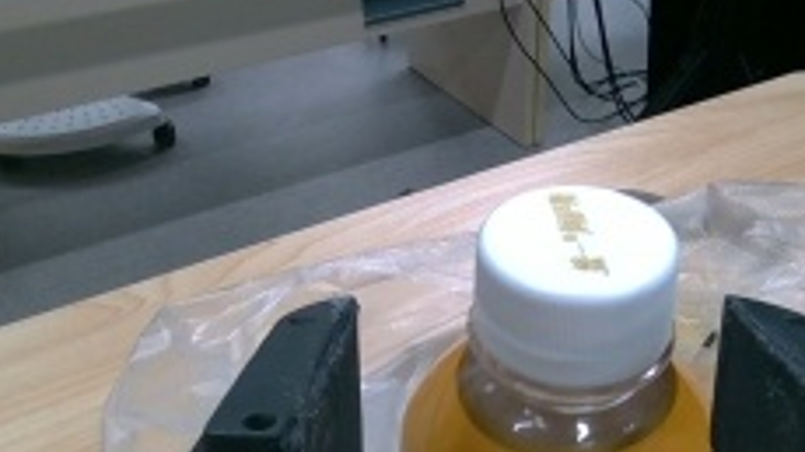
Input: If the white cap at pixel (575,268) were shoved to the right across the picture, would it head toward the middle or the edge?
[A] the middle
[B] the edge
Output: B
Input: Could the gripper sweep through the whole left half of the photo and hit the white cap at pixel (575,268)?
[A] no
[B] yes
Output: A
